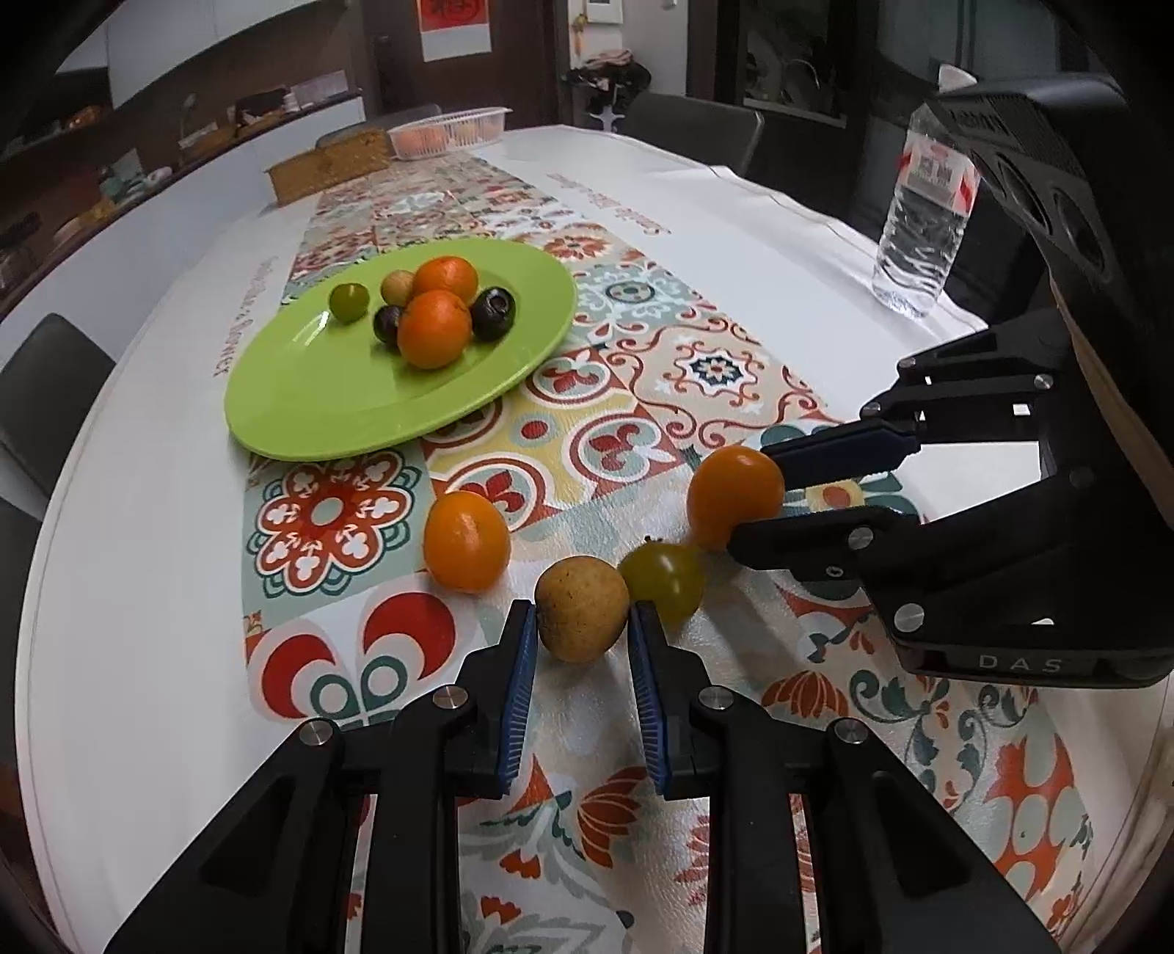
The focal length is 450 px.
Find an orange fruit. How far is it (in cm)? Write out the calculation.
Location: (734, 494)
Edge pixels: (704, 460), (746, 523)
Span in the image = √((746 − 704)² + (523 − 460)²) = 76 px
Physical span ≈ 2.4 cm
Depth = focal length × physical span / span in the image = 450 × 2.4 / 76 = 14.2 cm
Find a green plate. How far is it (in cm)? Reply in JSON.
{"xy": [308, 410], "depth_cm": 20.3}
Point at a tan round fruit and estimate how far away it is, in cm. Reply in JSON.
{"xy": [580, 616], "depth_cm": 11.3}
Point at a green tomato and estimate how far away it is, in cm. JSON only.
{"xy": [664, 579], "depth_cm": 12.9}
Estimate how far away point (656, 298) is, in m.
0.26
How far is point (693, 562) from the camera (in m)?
0.14
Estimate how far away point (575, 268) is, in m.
0.29
